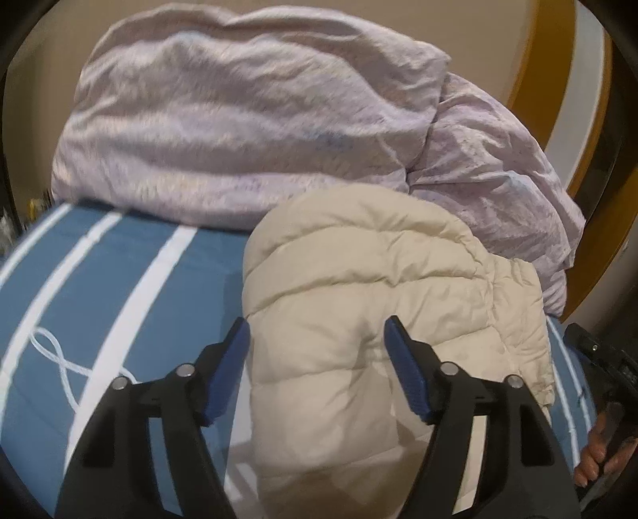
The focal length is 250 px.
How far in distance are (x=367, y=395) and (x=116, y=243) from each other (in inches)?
12.61

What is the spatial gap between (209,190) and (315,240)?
19.3cm

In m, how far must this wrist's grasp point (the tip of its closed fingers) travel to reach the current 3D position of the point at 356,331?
0.023

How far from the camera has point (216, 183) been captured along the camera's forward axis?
0.936 feet

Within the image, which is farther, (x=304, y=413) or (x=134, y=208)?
(x=134, y=208)

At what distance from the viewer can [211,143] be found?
0.261 m

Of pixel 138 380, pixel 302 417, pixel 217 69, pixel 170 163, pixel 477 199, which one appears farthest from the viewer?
pixel 477 199

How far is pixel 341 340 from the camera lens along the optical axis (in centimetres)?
12.9

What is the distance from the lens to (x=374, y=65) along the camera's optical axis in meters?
0.243

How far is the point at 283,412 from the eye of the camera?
4.37 inches

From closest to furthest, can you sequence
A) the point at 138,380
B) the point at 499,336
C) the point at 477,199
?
the point at 138,380 → the point at 499,336 → the point at 477,199

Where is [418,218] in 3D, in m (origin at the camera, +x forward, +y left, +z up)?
(0.194, -0.086, 0.036)

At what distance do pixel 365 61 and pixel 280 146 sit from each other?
16.7 cm

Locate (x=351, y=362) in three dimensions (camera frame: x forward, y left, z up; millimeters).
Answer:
(122, -18, -54)

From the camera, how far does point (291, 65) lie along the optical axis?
0.748ft

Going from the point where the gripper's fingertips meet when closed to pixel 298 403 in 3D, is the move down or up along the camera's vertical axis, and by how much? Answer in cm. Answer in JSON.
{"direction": "down", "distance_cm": 3.9}

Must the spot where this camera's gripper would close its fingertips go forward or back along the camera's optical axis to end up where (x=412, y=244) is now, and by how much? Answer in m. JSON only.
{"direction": "forward", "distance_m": 0.048}

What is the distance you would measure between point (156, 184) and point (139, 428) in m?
0.309

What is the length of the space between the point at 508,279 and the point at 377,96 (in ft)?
0.923

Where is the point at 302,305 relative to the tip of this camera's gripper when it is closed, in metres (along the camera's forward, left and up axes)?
(0.014, 0.009, 0.008)

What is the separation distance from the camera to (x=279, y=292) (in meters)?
0.156

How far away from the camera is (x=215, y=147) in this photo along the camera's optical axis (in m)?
0.265

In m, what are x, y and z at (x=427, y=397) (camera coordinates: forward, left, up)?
(0.064, -0.035, -0.044)

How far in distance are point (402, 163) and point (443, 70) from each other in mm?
188

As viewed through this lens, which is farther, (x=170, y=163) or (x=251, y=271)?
(x=170, y=163)

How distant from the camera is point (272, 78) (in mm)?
232
